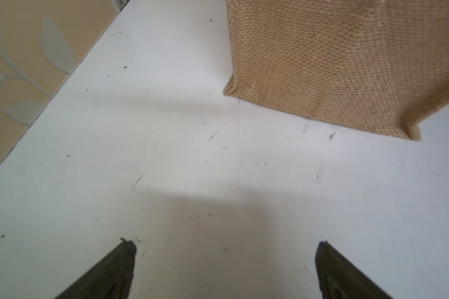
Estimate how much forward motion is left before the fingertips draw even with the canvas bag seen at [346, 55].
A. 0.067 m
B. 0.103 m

A

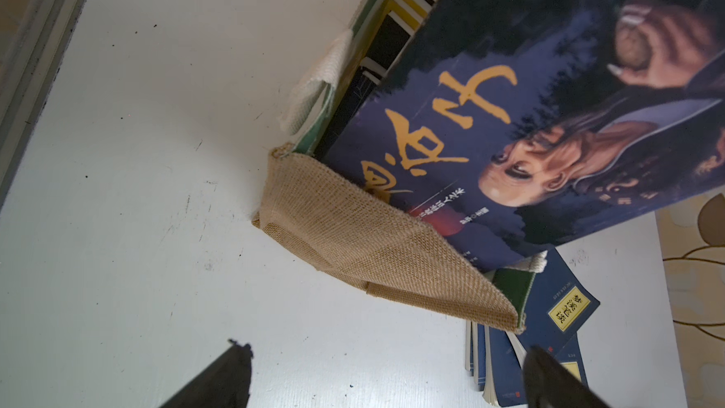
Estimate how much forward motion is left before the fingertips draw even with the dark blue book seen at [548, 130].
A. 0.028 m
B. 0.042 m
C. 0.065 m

C

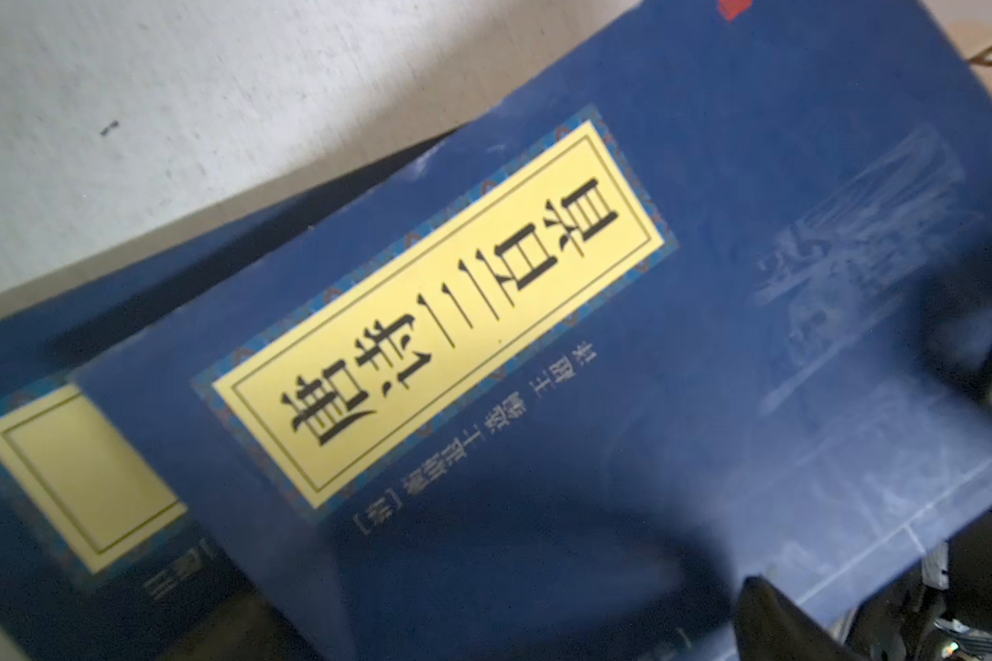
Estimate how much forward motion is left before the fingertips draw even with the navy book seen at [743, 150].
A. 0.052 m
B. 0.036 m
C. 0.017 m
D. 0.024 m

A

